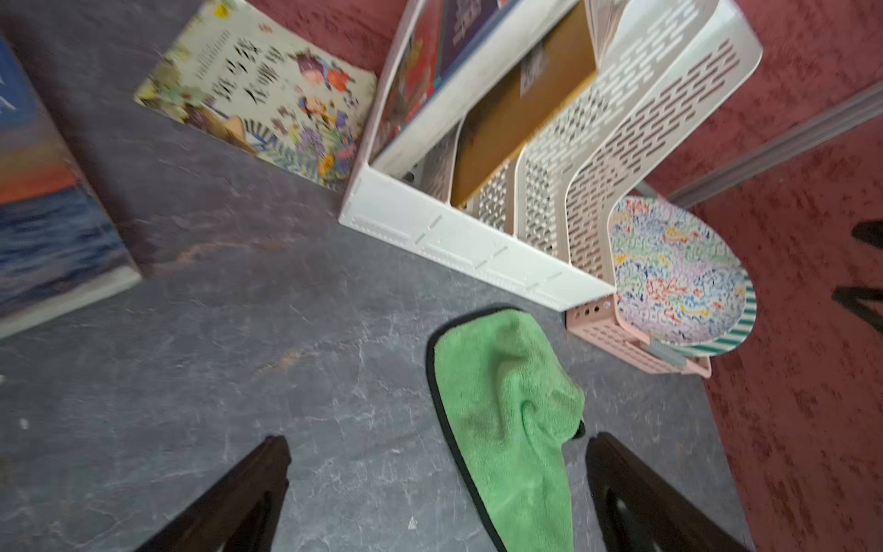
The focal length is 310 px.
<question>Left/right offset of the cartoon-animal picture book @ (240, 81) with respect to the end effector (centimetres)? No need to be exact. Digits only. Positive means right.</question>
<answer>-21</answer>
<question>Left/right offset of the green cloth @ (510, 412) with respect to the end effector (centimetres)? No need to be exact. Digits only. Use signs: + is right.</question>
<answer>7</answer>
<question>What's the depth of the green cloth in this frame (centimetres)? No need to be exact. Digits only.</question>
<answer>31</answer>
<question>Up-down offset from the TCP line to the cartoon-animal picture book @ (240, 81), per the wrist camera (centimetres)? No need to be exact. Digits only. Positive means down.</question>
<answer>-11</answer>
<question>From the fingertips, how far forward (along the gripper axis) is the cartoon-animal picture book @ (240, 81) (centimetres)? No need to be exact. Digits only.</question>
<answer>31</answer>
